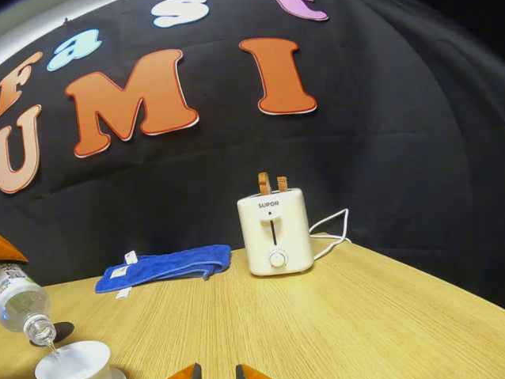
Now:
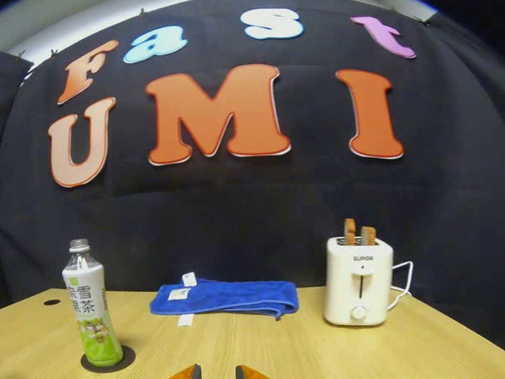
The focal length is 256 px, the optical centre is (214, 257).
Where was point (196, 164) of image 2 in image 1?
[116, 150]
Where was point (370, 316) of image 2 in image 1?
[291, 262]
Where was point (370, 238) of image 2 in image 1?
[282, 186]
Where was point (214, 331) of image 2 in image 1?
[147, 299]
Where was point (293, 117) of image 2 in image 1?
[200, 91]
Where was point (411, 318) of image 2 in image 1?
[346, 262]
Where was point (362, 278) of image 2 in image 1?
[272, 224]
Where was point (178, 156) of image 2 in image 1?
[99, 145]
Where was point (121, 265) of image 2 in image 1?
[70, 255]
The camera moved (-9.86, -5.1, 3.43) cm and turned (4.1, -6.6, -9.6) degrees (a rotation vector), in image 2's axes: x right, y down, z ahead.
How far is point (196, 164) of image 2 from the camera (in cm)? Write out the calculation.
Match in image 1: (116, 150)
Lens distortion: too large to triangulate
Depth by eye ≈ 65.9 cm
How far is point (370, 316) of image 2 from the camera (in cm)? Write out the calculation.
Match in image 1: (291, 262)
Lens distortion: too large to triangulate
Depth by eye ≈ 39.1 cm
